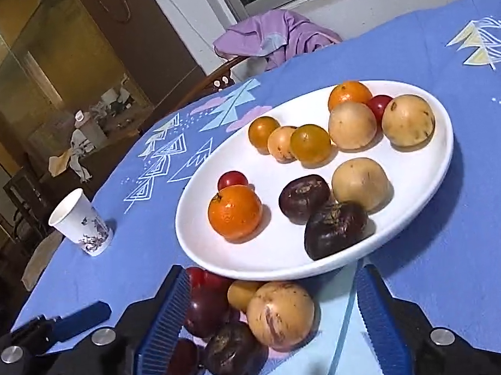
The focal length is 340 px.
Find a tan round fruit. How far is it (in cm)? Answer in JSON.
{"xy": [280, 314], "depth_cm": 19.1}
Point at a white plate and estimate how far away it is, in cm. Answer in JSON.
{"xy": [274, 253], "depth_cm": 25.4}
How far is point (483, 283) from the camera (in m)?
0.166
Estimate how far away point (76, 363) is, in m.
0.062
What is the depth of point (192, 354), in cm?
21.2
